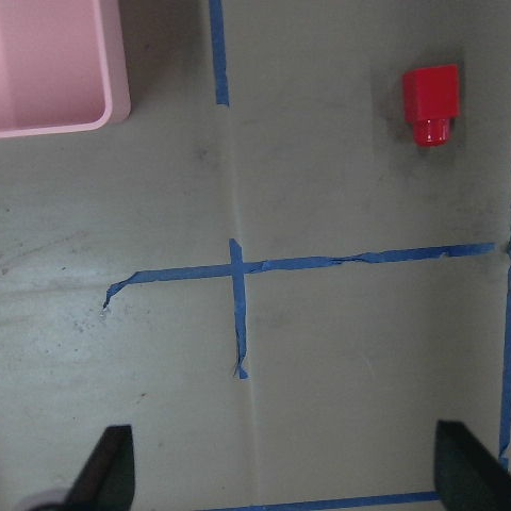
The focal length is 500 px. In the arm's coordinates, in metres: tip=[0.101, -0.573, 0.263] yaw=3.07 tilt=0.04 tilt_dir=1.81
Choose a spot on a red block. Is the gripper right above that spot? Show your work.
Red block: at (430, 87)
Going straight down, the gripper lands at: (255, 275)
Gap right in the image ≈ 0.129 m
Gap up in the image ≈ 0.146 m
Image right, in the arm's axes = (cos(yaw), sin(yaw)) = (cos(3.07), sin(3.07)) = (-0.997, 0.072)
Image up, in the arm's axes = (-sin(yaw), cos(yaw)) = (-0.072, -0.997)
Move = gap right × image right + gap up × image up = 0.129 × (-0.997, 0.072) + 0.146 × (-0.072, -0.997) = (-0.139, -0.136) m
New position = tip + move = (0.101, -0.573) + (-0.139, -0.136) = (-0.038, -0.709) m
Length of the move = √((-0.139)² + (-0.136)²) = 0.194 m
Lined up (within 0.02 m)? 0.194 ≥ 0.02, so no
